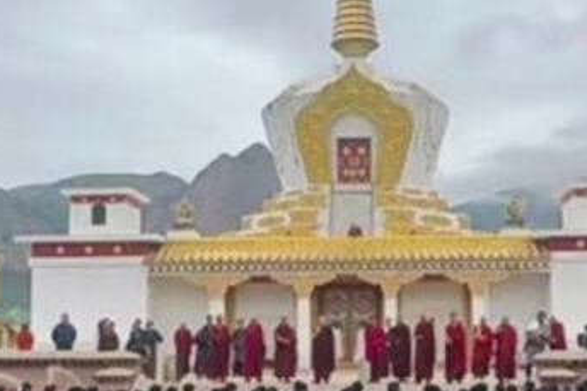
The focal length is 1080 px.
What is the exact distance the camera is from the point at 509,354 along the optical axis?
21.5 metres

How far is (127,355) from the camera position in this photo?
20852mm

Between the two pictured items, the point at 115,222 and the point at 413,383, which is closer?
the point at 413,383

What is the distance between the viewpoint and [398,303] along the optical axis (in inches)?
1063

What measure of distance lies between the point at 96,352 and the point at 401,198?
450 inches

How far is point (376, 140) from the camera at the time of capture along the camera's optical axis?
30498 millimetres

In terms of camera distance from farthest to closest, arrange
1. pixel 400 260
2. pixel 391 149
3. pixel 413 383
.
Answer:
pixel 391 149 → pixel 400 260 → pixel 413 383

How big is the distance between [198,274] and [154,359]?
3558mm

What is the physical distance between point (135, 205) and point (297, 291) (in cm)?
501

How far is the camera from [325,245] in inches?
1044

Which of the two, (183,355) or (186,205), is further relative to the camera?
(186,205)

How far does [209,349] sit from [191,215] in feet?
24.8

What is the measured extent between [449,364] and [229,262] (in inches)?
266

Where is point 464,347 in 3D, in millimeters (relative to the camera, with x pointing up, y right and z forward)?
(-3159, 3567, 22266)

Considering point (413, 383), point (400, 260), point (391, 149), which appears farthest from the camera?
point (391, 149)

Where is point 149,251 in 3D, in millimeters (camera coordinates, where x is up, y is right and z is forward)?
(-1429, -3621, 27432)

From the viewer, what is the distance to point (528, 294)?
26899mm

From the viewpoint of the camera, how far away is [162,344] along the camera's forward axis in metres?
26.2

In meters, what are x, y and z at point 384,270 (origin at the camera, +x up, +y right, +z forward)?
(-1.80, 2.19, 25.86)

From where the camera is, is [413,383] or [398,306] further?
[398,306]

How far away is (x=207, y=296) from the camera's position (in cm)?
2764

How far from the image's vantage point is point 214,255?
1051 inches

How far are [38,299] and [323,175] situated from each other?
849cm
